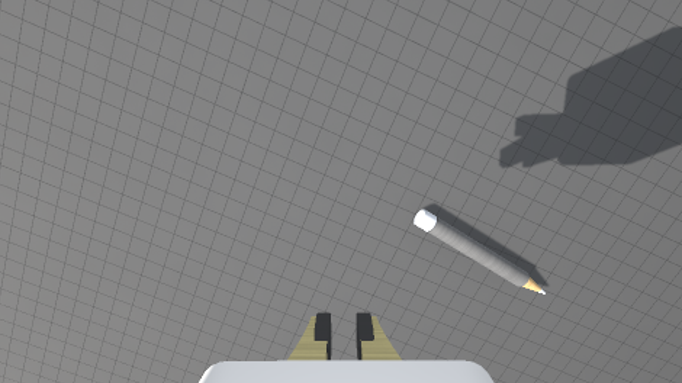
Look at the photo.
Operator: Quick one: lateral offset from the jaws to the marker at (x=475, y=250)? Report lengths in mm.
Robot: Just about 104 mm to the right.
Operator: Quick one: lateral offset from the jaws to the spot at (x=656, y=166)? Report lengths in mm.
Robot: Just about 240 mm to the right.
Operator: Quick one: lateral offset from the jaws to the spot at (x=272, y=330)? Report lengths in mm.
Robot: Just about 63 mm to the left.
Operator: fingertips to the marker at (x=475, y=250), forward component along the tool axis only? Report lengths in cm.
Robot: Estimated 11.7 cm.
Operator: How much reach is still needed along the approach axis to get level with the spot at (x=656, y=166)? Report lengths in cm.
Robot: 12.9 cm from the fingertips.
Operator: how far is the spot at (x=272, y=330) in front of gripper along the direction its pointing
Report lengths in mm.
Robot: It's 133 mm.
